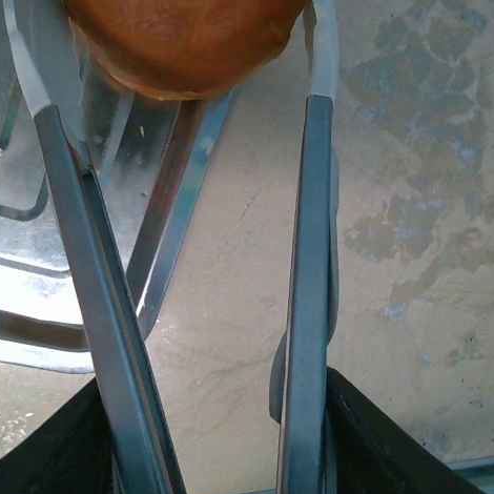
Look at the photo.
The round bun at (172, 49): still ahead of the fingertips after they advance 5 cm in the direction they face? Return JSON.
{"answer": true}

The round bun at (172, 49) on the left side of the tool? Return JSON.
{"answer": true}

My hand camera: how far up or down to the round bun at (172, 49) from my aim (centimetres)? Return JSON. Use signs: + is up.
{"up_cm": 6.9}

